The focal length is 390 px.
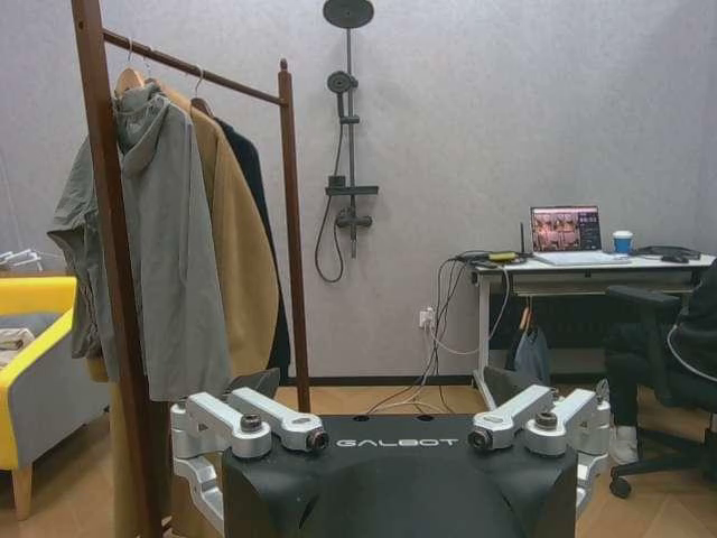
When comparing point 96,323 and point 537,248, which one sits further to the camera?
point 537,248

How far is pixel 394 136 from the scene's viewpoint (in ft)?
6.248

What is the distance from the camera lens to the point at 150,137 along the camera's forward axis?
2.502ft

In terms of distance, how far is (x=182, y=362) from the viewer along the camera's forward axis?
80.5cm

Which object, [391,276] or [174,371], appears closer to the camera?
[174,371]

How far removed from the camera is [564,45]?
1.814 meters

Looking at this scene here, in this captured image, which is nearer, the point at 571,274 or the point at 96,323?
the point at 96,323

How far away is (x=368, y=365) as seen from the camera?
81.04 inches

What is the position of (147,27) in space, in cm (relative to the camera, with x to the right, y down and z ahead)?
(-98.7, -118.6, 190.5)

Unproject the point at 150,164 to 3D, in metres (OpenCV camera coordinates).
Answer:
(-0.399, -0.212, 0.787)

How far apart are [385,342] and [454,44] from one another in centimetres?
148.3

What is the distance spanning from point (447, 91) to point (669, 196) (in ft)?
3.896

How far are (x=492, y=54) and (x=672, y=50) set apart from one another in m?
0.818

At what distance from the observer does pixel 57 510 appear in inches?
50.43

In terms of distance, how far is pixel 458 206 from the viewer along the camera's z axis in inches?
75.96

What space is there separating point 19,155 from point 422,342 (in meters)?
2.389

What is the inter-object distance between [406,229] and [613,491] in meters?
1.290

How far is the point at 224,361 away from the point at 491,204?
1.574m

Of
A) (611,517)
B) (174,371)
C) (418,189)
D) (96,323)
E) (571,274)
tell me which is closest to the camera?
(174,371)

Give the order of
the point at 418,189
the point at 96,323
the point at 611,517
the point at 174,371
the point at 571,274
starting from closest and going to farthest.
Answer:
the point at 174,371 < the point at 96,323 < the point at 611,517 < the point at 571,274 < the point at 418,189

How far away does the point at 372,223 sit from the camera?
6.439ft

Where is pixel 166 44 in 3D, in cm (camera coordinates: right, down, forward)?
(-89.4, -110.5, 190.8)

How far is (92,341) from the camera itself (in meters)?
1.070
